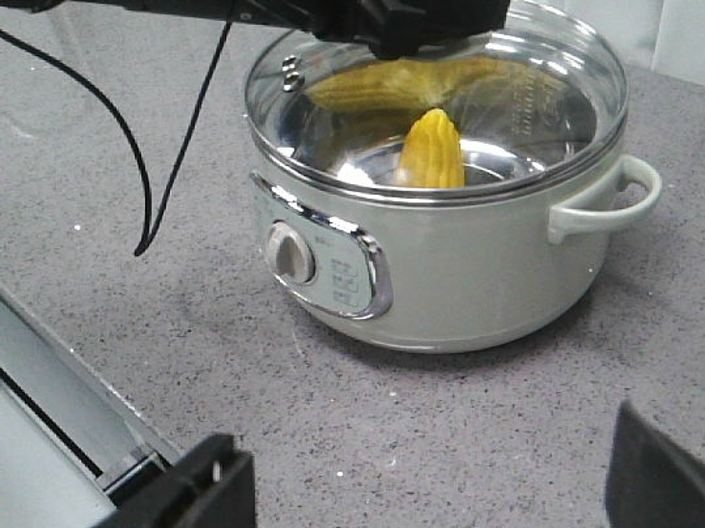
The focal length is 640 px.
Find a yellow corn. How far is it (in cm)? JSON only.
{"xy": [432, 156], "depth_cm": 43.4}
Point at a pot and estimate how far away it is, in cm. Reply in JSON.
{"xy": [468, 267], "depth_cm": 35.5}
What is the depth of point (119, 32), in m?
0.851
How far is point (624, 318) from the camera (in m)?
0.452
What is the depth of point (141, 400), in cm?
41.2
